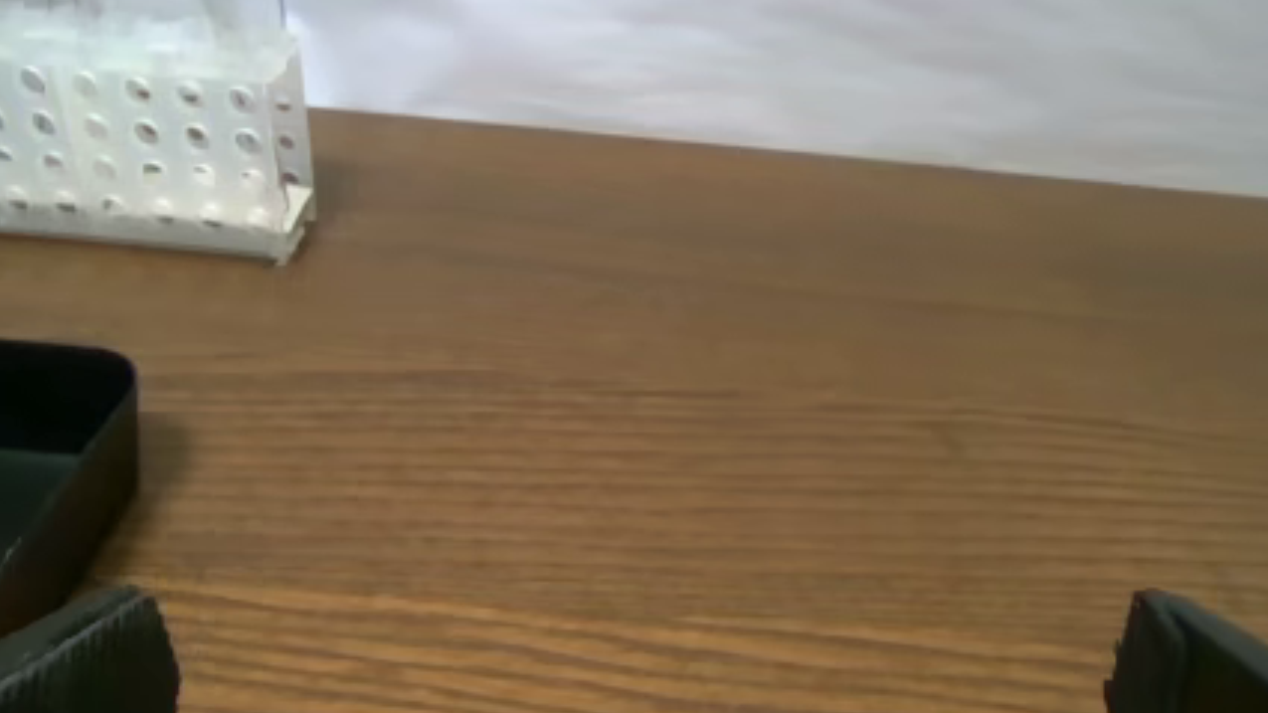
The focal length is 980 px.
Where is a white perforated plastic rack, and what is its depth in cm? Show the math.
Pixel: (64, 126)
Edge pixels: (65, 233), (84, 19)
Size in the image = sqrt((84 - 65)**2 + (233 - 19)**2) = 215 px
Physical size ~ 9.7 cm
Depth = focal length * physical size / size in the image = 980 * 9.7 / 215 = 44.2 cm
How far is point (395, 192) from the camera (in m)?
0.532
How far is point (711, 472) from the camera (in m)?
0.372
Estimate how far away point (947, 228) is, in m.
0.567
